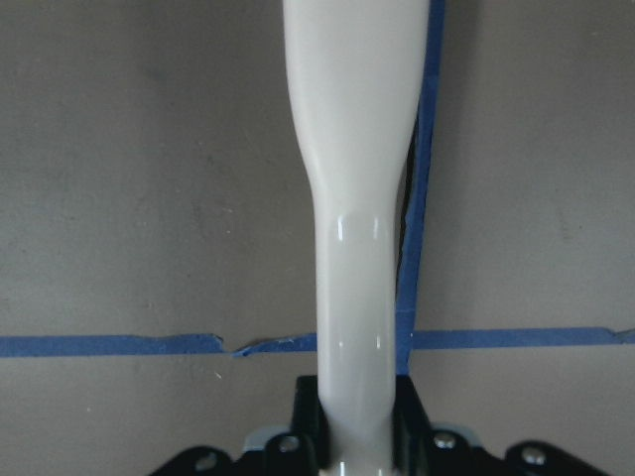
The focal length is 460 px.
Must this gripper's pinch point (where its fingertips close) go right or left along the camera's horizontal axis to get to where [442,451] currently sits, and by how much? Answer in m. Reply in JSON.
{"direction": "right", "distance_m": 0.017}

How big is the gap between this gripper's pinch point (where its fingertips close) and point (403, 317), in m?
0.064

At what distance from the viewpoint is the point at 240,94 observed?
18.1cm

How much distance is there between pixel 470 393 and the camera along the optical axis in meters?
0.229

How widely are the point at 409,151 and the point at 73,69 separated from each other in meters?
0.134

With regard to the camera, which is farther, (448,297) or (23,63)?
(448,297)

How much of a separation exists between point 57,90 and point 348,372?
0.492 feet

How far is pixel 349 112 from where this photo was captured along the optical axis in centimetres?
12.6

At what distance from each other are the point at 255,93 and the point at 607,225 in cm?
16.9

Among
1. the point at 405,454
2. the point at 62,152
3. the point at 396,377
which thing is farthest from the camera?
the point at 62,152

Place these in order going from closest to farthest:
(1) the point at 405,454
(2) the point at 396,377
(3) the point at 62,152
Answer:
(1) the point at 405,454
(2) the point at 396,377
(3) the point at 62,152

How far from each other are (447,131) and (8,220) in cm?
18.4

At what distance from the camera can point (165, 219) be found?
19.1 cm

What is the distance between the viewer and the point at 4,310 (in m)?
0.194

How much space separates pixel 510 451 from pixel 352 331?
0.159ft

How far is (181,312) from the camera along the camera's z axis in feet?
0.665

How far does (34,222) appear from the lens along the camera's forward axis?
18.6 centimetres

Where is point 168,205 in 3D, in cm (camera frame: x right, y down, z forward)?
(-6.4, -1.2, 19.0)

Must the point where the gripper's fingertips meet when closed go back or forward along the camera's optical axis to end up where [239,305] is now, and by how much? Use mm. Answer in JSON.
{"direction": "forward", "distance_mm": 45}

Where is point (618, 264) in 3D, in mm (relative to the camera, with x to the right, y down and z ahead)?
(141, 14, 218)

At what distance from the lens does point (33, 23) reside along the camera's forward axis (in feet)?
0.547

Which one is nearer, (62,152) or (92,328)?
(62,152)

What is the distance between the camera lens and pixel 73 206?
186mm

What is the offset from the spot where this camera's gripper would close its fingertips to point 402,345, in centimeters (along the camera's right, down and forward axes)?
(2.7, -0.7, 5.8)

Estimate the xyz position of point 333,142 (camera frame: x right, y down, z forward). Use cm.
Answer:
(0.3, -2.6, 12.8)

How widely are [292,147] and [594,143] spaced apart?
5.21 inches

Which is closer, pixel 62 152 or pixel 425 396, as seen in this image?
pixel 62 152
